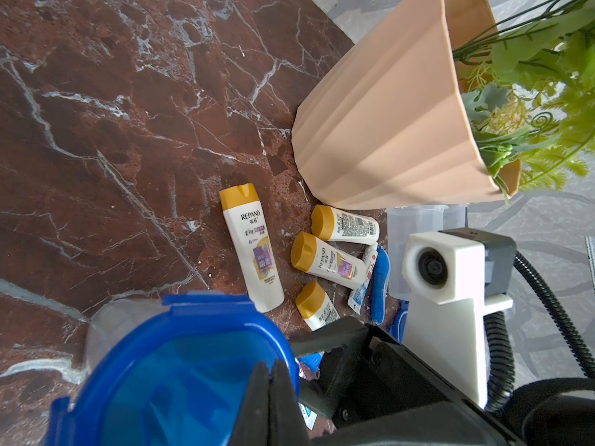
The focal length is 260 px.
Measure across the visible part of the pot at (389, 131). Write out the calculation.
Real span ≈ 17.4 cm
Edge pixels: (293, 148), (461, 97)
Span in pixels = √((461 - 293)² + (148 - 97)²) = 176 px
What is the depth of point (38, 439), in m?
0.17
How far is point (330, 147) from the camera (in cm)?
26.9
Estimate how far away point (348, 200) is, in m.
0.30
